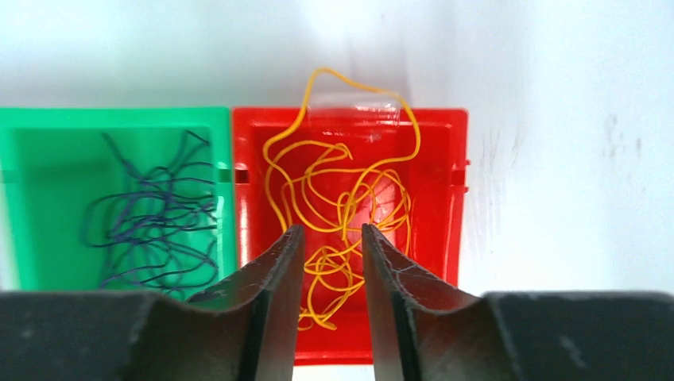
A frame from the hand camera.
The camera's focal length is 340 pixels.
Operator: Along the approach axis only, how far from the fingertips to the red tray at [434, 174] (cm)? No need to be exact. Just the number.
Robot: 5
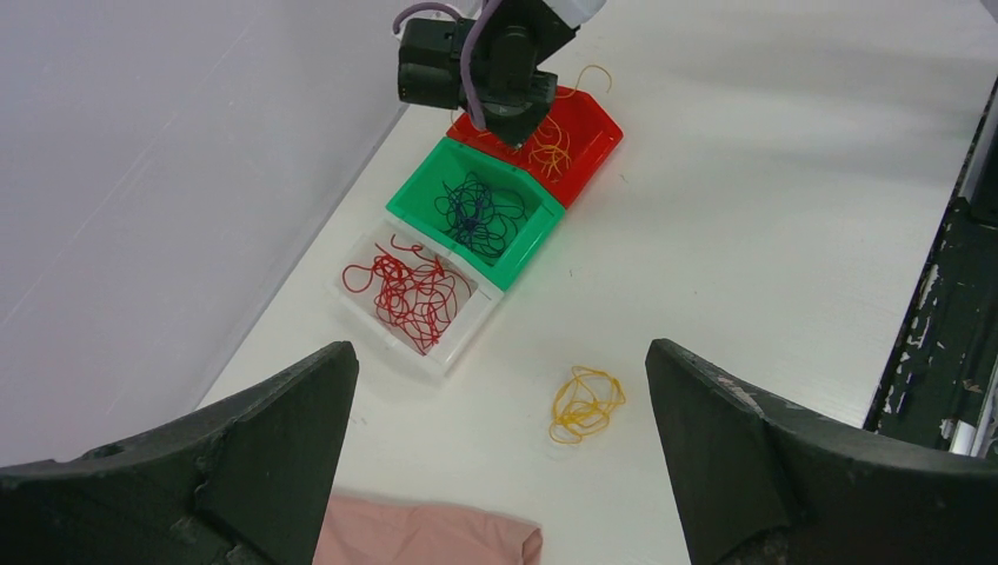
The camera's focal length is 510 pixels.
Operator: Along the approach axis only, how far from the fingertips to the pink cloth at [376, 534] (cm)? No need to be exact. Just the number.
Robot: 5
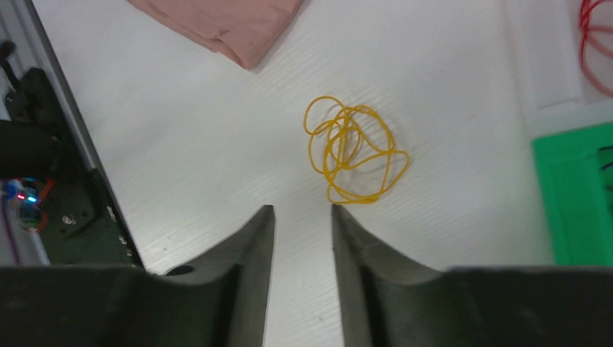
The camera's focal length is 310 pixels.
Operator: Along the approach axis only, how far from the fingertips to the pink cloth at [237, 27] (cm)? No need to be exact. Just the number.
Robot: 18
